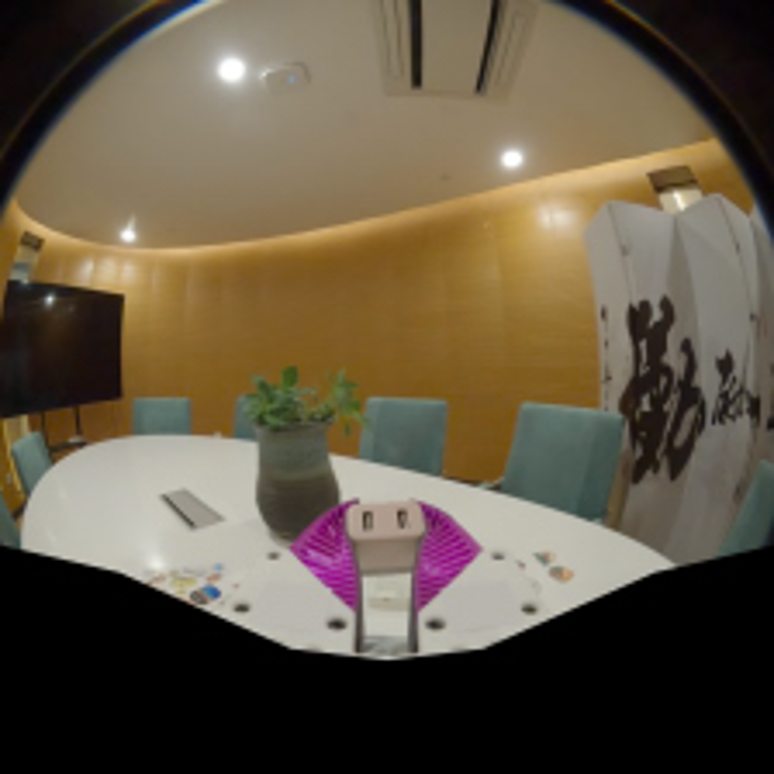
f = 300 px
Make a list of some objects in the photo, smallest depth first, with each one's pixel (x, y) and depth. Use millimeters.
- small colorful sticker: [181, 582]; 370 mm
- potted green plant: [295, 478]; 579 mm
- gray rectangular panel: [191, 509]; 675 mm
- teal chair: [558, 457]; 1004 mm
- teal chair: [150, 416]; 1540 mm
- teal chair: [402, 433]; 1544 mm
- teal chair: [243, 430]; 1773 mm

